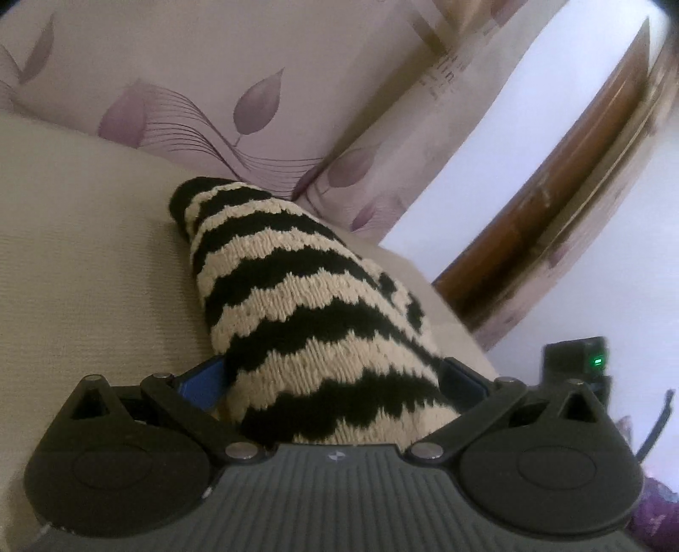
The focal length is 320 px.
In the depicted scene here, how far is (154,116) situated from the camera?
269 mm

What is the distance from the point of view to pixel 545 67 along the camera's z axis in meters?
0.472

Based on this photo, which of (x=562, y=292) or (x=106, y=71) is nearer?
(x=106, y=71)

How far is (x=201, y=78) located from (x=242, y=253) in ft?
0.812

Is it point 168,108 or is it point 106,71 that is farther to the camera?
point 168,108

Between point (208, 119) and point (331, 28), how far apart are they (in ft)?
0.584

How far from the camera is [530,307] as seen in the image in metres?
1.354

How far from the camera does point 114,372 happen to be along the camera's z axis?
12.4 centimetres

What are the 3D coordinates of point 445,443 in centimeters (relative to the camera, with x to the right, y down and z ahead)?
(2.5, 3.5, 6.3)

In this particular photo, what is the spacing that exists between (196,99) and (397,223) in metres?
0.487

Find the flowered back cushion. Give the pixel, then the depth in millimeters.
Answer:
(169, 85), 252 millimeters

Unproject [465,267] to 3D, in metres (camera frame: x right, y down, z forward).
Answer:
(0.450, -0.063, 1.031)

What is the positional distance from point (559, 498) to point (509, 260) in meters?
1.348

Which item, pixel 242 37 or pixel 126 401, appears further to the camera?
pixel 242 37

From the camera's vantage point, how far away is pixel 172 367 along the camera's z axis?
15.6 cm

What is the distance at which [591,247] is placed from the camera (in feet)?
3.908

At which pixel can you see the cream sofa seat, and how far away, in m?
[84, 255], 0.152 m

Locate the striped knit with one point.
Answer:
[296,306]

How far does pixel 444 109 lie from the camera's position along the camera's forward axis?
0.427 m

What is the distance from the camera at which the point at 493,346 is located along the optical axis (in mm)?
1493
